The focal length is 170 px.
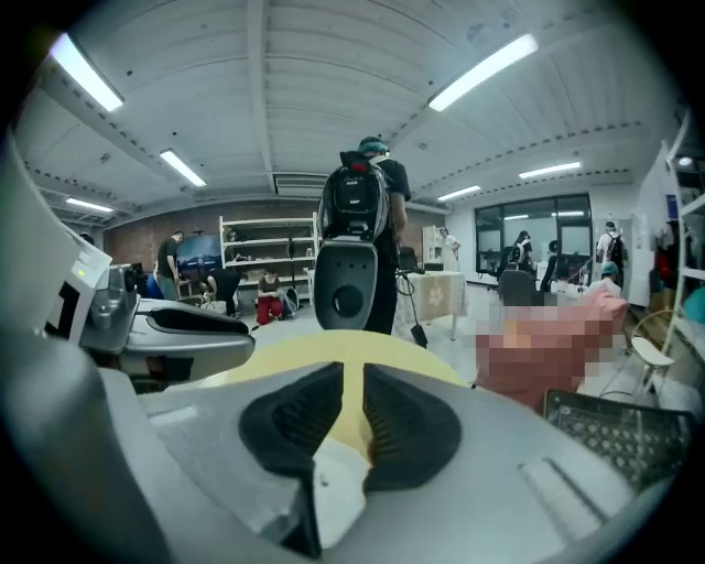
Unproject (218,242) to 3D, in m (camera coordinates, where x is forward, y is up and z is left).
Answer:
(2.976, 0.835, 2.976)

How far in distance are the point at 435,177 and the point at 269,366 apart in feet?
15.455

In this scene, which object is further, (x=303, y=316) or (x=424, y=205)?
(x=424, y=205)

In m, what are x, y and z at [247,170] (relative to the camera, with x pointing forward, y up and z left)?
(2.504, 2.140, 2.068)

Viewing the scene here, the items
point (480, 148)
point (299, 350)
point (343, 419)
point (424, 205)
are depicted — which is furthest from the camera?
point (424, 205)

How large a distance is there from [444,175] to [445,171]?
0.239 metres

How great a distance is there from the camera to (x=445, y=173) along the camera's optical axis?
3180 mm

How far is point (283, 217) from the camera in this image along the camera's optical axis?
145.00 inches

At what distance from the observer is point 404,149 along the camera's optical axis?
2409mm

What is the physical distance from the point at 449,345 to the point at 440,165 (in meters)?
3.498

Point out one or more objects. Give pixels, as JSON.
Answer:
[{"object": "plate", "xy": [329, 485]}]

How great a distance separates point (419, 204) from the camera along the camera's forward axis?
4673 mm

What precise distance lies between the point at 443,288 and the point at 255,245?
369.0 centimetres

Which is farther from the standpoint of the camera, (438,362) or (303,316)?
(303,316)

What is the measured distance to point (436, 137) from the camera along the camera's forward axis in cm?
198.3

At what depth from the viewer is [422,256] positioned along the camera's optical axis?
5.268m

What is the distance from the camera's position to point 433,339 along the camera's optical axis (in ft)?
5.905

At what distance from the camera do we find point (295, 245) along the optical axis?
3.669 meters
